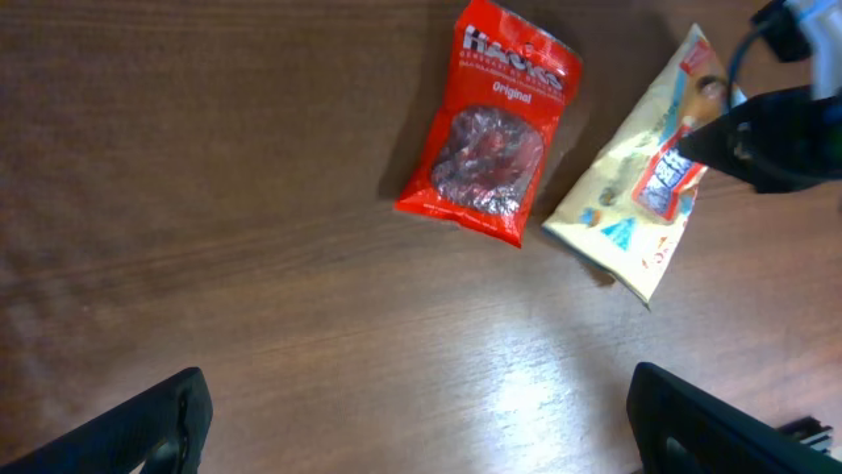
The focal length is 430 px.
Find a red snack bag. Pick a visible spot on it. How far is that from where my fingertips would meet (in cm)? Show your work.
Where the fingertips would meet: at (417, 389), depth ≈ 9.5 cm
Red snack bag: at (516, 70), depth ≈ 31.3 cm
Forward = object depth − fingertip depth = 31.3 − 9.5 = 21.8 cm
Right of the fingertips ≈ 7.0 cm
Down from the fingertips ≈ -15.7 cm
Straight-line distance = √(forward² + right² + down²) = √(21.8² + 7.0² + (-15.7)²) = 27.8 cm
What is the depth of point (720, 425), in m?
0.068
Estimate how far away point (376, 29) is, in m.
0.314
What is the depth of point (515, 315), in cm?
39.2
